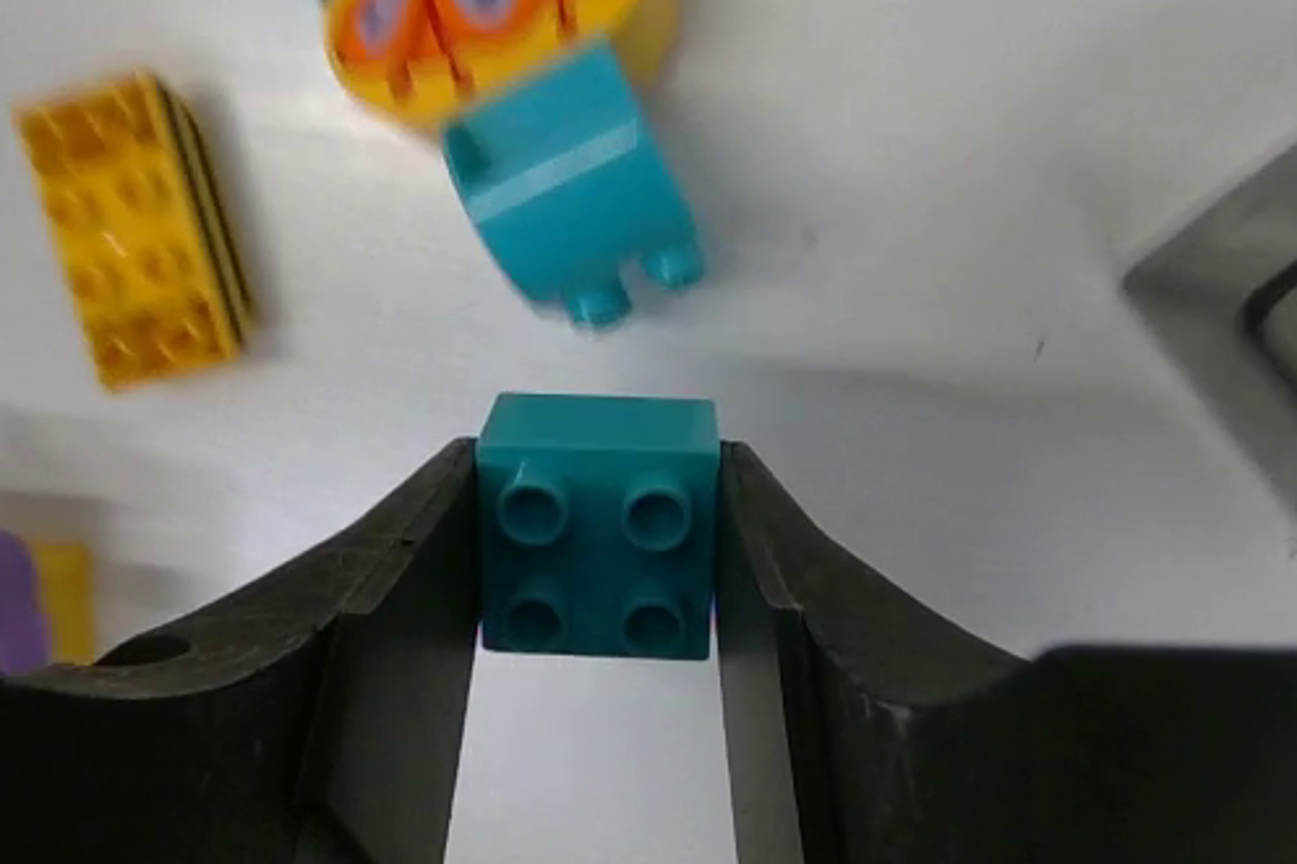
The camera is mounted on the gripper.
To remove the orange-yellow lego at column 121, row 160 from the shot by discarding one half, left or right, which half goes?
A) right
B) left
B
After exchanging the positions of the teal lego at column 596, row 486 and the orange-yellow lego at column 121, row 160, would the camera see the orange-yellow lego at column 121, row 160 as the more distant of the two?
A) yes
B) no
B
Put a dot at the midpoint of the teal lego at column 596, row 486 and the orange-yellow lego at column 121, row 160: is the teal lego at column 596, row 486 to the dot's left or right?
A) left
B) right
B
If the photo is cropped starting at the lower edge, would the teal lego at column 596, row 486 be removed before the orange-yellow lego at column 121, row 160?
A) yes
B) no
A
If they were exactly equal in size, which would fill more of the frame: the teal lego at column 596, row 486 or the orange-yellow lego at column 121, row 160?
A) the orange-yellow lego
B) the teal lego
B
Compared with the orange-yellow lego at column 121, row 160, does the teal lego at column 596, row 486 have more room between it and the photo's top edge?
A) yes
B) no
A
